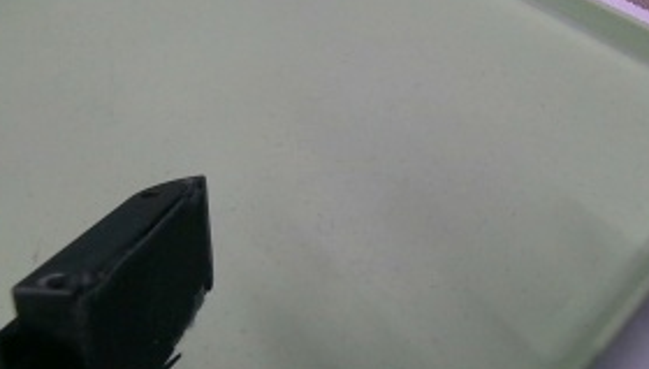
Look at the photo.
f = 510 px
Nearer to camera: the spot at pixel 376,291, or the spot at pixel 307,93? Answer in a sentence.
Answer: Of the spot at pixel 376,291 and the spot at pixel 307,93, the one in front from the camera's view is the spot at pixel 376,291.
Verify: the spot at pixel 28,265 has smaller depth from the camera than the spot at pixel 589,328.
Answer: no
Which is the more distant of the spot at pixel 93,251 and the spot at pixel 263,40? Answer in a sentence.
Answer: Comparing the spot at pixel 93,251 with the spot at pixel 263,40, the object at greater depth is the spot at pixel 263,40.
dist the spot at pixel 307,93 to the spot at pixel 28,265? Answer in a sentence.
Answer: The spot at pixel 307,93 and the spot at pixel 28,265 are 4.0 inches apart.
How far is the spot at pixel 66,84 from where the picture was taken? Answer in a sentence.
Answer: The z-distance from the camera to the spot at pixel 66,84 is 8.0 inches.
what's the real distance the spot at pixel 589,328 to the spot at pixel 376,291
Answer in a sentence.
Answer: The vector from the spot at pixel 589,328 to the spot at pixel 376,291 has a length of 2.2 inches.
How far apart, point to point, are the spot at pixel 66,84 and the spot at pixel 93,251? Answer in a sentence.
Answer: The direct distance between the spot at pixel 66,84 and the spot at pixel 93,251 works out to 6.4 inches.
